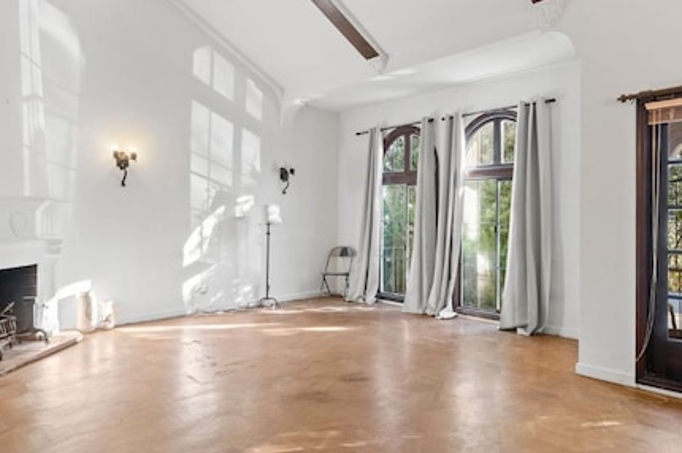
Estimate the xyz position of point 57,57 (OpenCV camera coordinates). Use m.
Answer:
(-2.93, -1.78, 5.68)

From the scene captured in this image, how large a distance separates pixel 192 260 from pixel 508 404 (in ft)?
15.2

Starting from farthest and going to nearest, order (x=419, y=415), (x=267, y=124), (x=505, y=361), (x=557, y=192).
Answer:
(x=267, y=124), (x=557, y=192), (x=505, y=361), (x=419, y=415)

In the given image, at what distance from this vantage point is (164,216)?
660cm

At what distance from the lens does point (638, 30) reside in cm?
367

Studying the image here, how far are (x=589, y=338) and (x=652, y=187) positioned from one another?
4.39 ft

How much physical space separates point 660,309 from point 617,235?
641 millimetres

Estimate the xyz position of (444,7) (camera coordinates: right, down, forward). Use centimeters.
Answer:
(104, -218, 491)

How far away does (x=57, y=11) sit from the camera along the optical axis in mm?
5681

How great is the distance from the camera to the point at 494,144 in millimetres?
6329

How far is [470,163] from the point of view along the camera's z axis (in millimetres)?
6550

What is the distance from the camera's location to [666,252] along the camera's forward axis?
3634 millimetres

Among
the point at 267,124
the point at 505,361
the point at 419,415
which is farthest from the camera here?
the point at 267,124

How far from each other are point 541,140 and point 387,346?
9.35 ft

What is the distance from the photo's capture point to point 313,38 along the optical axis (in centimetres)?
630

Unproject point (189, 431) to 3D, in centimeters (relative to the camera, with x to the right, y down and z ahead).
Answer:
(-91, 126, 332)

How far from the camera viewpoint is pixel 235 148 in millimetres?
7270

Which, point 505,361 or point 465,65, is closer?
point 505,361

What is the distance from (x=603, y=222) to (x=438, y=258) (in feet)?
9.33

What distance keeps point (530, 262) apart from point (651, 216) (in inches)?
77.9

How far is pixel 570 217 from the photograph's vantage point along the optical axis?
5.48 meters

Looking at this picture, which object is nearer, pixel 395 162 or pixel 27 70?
pixel 27 70

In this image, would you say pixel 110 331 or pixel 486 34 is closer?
pixel 486 34
